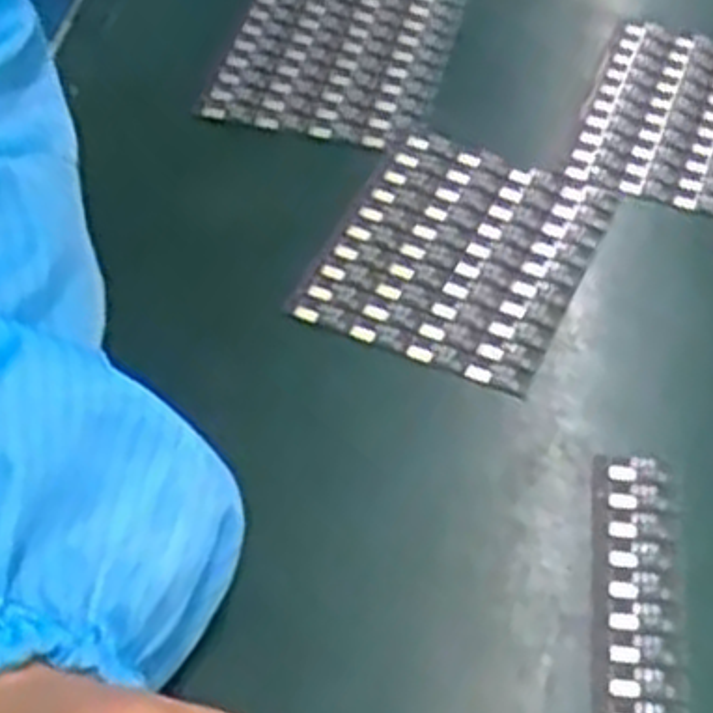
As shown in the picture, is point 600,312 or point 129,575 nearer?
point 129,575

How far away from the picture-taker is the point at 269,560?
392 millimetres

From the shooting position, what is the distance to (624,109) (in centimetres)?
52.2

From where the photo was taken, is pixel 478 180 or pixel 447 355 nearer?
pixel 447 355

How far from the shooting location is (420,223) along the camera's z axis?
47.8 centimetres

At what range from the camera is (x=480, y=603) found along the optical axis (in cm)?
38.3

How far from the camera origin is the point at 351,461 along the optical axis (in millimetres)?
418

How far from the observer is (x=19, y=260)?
37.5 centimetres

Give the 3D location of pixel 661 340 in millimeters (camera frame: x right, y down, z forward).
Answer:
(101, -5, 445)

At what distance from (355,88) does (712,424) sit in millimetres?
197

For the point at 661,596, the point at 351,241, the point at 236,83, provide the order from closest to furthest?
the point at 661,596 → the point at 351,241 → the point at 236,83

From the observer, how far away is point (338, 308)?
0.451 m

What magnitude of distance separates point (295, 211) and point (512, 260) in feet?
0.257

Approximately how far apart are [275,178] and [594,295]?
123mm

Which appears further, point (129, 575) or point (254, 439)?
point (254, 439)

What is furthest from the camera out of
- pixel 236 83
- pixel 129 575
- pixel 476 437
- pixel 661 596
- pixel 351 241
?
pixel 236 83

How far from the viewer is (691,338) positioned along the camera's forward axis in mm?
445

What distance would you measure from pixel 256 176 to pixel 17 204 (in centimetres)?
13.0

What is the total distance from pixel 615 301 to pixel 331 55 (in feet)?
0.524

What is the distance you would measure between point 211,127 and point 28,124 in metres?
0.114

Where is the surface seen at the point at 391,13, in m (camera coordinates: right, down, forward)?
(0.014, -0.137, 0.552)

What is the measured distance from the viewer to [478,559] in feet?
1.292

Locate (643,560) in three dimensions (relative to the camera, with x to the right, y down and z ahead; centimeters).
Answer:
(8.3, 5.9, 38.7)
